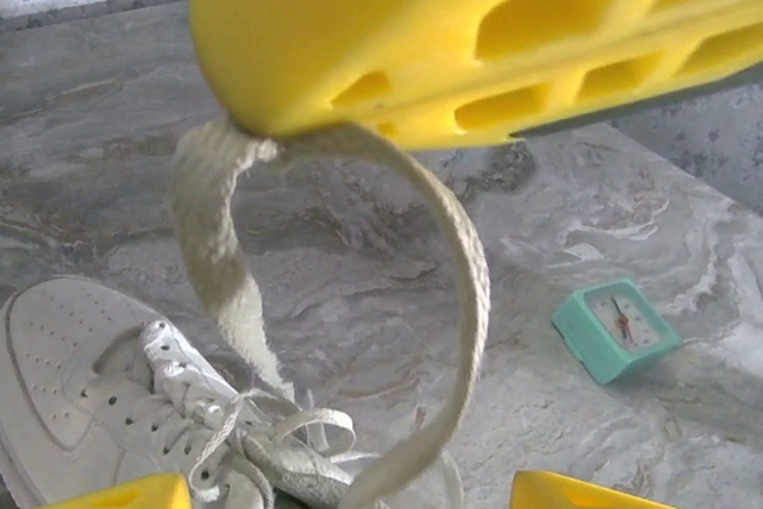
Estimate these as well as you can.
In the camera's view, which way would the teal square clock need to slide to line up with the white sneaker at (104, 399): right or left?
left
After mirroring the image left-to-right, on which side of the gripper, right or left, would the teal square clock sit?
left
If a photographer sorted just the teal square clock and the white sneaker into near and far layers, would the white sneaker go in the background or the foreground?
the foreground
First claim: the white sneaker is nearer the camera than the teal square clock. Second claim: the teal square clock is nearer the camera than the white sneaker. Which is false, the first claim or the second claim?
the second claim
